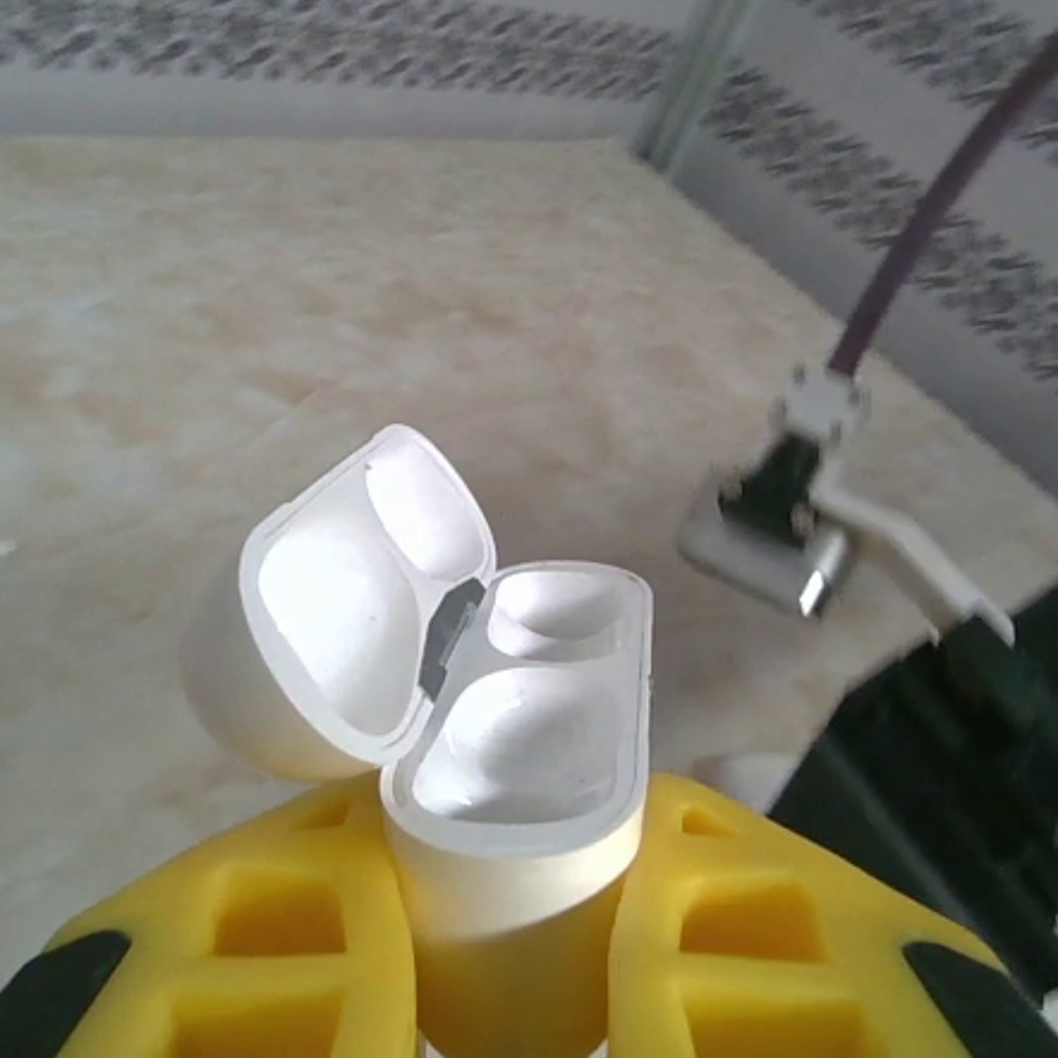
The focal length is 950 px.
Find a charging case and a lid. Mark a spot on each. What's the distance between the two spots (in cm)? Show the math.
Charging case: pixel (365, 640), depth ≈ 8.2 cm
Lid: pixel (307, 645), depth ≈ 7.5 cm
Offset in the image plane ≈ 0.4 cm
Depth offset = 8.2 - 7.5 = 0.7 cm
Total distance = sqrt(offset in the image plane^2 + depth offset^2) = sqrt(0.4^2 + 0.7^2) = 0.8 cm
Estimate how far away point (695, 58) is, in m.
0.882
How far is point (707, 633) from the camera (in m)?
0.456
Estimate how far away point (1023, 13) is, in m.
0.695
